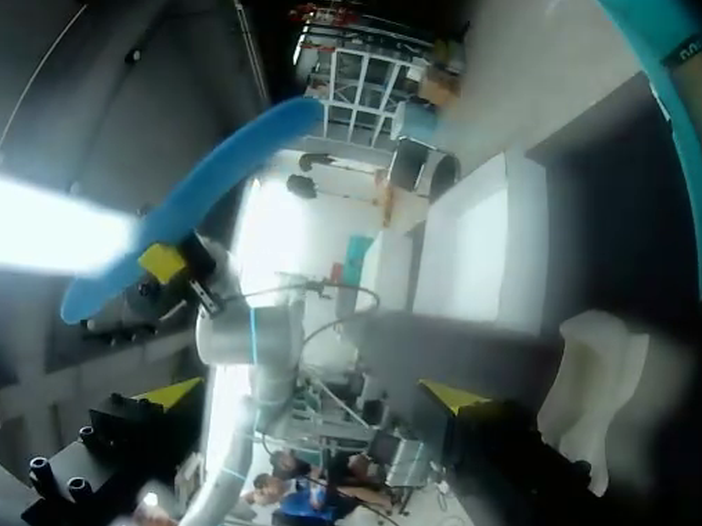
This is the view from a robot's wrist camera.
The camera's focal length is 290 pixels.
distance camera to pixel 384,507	2.0 m
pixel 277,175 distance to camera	4.8 m
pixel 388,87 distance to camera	3.3 m
